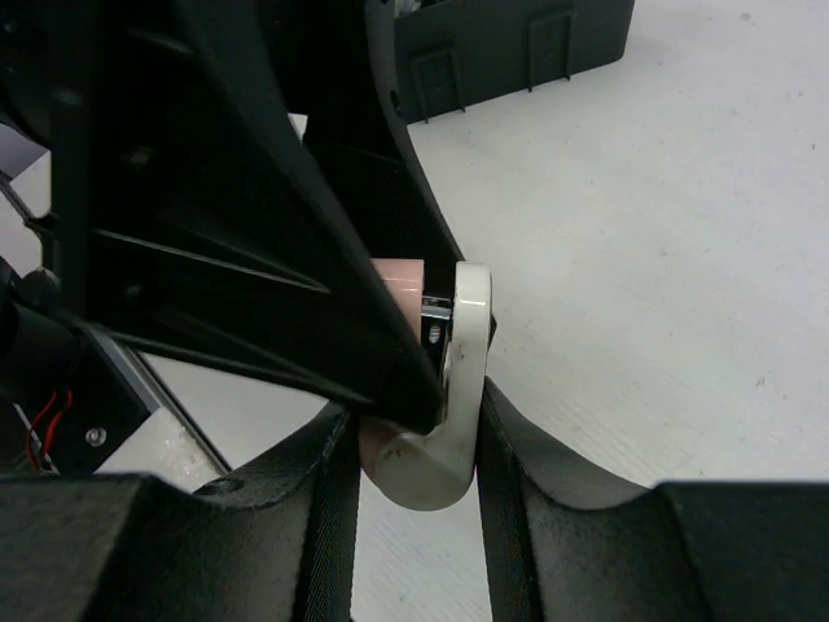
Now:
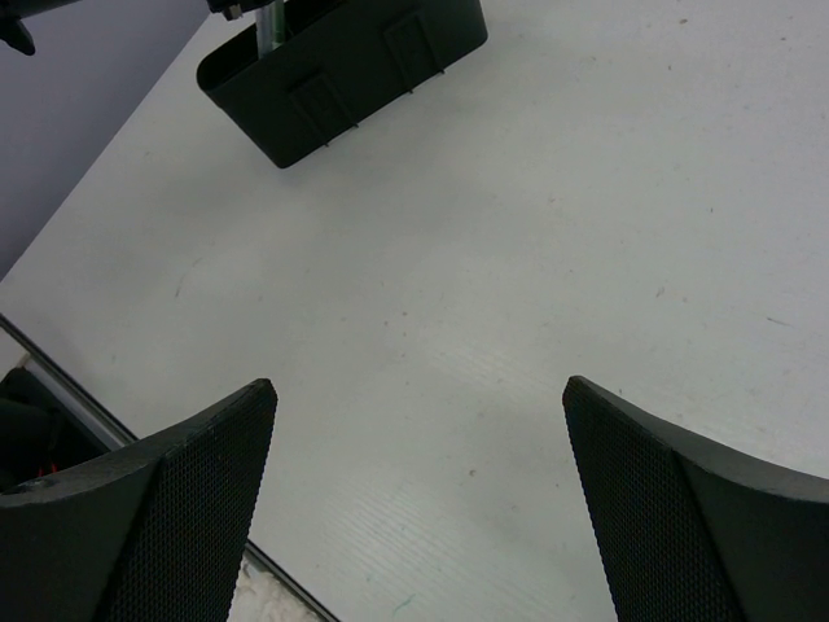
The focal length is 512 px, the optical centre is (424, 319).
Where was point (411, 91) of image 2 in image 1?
[530, 89]
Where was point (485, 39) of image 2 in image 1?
[619, 57]
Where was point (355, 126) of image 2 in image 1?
[462, 109]
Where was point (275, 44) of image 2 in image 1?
[416, 5]
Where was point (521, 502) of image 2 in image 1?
hidden
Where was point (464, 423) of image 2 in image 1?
hidden
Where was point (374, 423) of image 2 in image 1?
hidden
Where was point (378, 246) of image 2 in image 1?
[468, 249]
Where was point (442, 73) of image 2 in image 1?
[567, 79]
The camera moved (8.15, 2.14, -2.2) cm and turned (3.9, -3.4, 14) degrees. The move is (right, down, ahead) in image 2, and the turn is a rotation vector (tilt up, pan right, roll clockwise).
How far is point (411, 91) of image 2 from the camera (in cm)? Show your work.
Same point in image 1: (530, 89)
Lens distortion: small
With the camera's turn undone = (530, 89) rotated by (-3.9, 3.4, -14) degrees = (504, 105)
Shift in x = 504 - 411 = 93 px
Pixels from centre = 504 - 424 = 80 px
Depth = (focal length · move right - pixels from centre · move ahead) / shift = (512 · 8.15 - 80 · (-2.2)) / 93 = (4172.8 - (-176)) / 93 = 4348.8 / 93 = 46.8 cm
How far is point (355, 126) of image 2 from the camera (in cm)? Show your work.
Same point in image 1: (462, 109)
Lens distortion: small
With the camera's turn undone = (462, 109) rotated by (-3.9, 3.4, -14) degrees = (444, 141)
Shift in x = 444 - 355 = 89 px
Pixels from centre = 444 - 424 = 20 px
Depth = (focal length · move right - pixels from centre · move ahead) / shift = (512 · 8.15 - 20 · (-2.2)) / 89 = (4172.8 - (-44)) / 89 = 4216.8 / 89 = 47.4 cm
